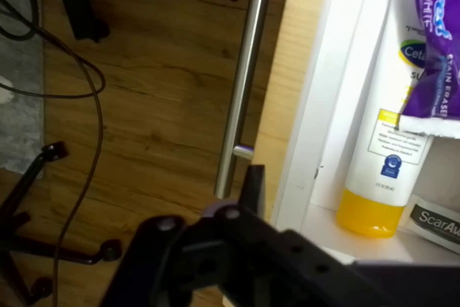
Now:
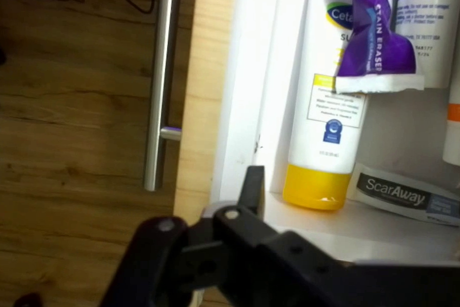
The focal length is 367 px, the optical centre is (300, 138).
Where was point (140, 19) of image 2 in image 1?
[226, 3]
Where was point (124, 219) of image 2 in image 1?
[195, 187]
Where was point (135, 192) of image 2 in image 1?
[205, 163]
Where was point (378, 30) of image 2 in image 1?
[447, 79]
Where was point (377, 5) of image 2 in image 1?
[449, 55]
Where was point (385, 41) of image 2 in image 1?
[453, 90]
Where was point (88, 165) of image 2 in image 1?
[169, 134]
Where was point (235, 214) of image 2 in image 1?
on the gripper
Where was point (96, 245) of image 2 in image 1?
[169, 206]
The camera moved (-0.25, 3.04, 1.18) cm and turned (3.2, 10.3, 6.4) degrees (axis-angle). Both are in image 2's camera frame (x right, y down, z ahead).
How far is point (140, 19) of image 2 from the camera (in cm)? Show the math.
Same point in image 1: (226, 3)
Lens distortion: small
Without the rotation = (226, 3) rotated by (-3.2, -10.3, -6.4) degrees = (142, 32)
Shift in y = 32 - 19 = 13 px
Pixels from centre = 32 - 138 = -106 px
Depth = (focal length × move down - pixels from centre × move ahead) / shift = (367 × 3.04 - (-106) × 1.18) / 13 = (1115.68 - (-125.08)) / 13 = 1240.76 / 13 = 95.4 cm
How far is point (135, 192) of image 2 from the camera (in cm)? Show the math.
Same point in image 1: (205, 163)
Lens distortion: small
Without the rotation = (205, 163) rotated by (-3.2, -10.3, -6.4) degrees = (134, 201)
Shift in y = 201 - 192 = 9 px, too small to triangulate
Depth ≈ 105.1 cm
